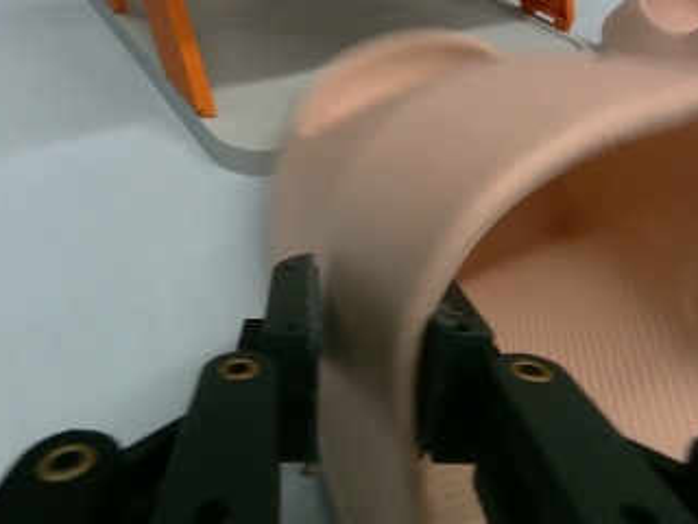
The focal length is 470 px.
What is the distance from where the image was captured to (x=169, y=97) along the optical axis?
201 millimetres

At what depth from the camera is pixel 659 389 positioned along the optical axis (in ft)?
0.407

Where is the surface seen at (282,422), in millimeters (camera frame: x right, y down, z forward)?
(-10, 25, 73)

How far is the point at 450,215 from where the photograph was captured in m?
0.080

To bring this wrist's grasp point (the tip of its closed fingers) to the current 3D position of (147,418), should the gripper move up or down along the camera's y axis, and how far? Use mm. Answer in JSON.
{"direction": "down", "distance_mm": 32}

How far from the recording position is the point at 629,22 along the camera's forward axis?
0.260 metres

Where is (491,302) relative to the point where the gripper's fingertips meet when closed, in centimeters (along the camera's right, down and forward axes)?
(4.2, 0.6, 3.6)

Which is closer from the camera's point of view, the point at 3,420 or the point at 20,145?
the point at 3,420

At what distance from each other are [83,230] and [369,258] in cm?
10.8

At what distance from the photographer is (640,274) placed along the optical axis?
0.143 metres

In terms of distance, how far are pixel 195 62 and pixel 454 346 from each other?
0.154 m

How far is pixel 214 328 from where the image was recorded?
131 millimetres

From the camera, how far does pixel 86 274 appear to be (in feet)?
0.449

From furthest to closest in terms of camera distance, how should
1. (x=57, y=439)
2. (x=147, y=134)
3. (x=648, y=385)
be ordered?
1. (x=147, y=134)
2. (x=648, y=385)
3. (x=57, y=439)

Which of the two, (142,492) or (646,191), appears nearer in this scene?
(142,492)

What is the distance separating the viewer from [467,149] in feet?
0.289

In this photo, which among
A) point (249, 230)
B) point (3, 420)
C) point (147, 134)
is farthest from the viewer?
point (147, 134)

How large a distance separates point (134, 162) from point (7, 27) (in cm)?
14.2

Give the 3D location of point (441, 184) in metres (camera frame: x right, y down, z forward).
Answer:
(0.016, -0.014, 0.086)

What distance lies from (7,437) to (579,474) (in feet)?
0.382

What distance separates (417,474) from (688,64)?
10.48 inches

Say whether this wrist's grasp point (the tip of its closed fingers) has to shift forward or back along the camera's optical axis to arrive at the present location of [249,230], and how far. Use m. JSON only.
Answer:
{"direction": "forward", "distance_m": 0.046}

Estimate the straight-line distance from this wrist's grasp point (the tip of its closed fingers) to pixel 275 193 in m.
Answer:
0.069

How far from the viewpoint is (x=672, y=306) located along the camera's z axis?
135mm

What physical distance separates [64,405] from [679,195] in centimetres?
16.5

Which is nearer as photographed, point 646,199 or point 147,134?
point 646,199

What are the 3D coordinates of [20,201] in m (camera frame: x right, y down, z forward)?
(-0.112, -0.021, 0.152)
